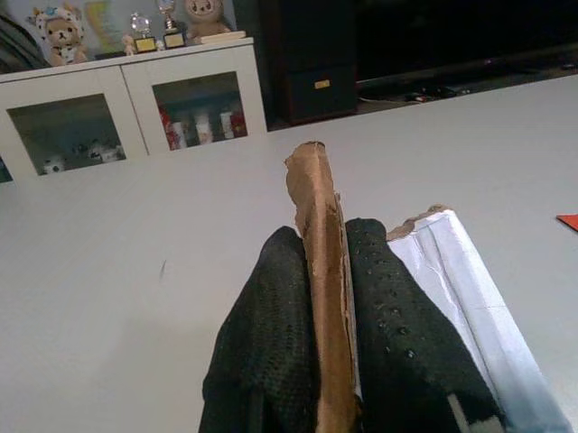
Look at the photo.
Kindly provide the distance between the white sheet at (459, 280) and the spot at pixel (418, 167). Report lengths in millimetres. 367 mm
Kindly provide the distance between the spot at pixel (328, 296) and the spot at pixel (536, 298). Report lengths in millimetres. 213 mm
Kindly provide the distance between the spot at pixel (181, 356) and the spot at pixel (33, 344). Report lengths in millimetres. 112 mm
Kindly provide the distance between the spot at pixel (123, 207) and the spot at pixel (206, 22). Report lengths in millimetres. 985 mm
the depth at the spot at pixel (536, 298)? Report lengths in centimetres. 22.4 cm
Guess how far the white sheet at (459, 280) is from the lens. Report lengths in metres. 0.103 m
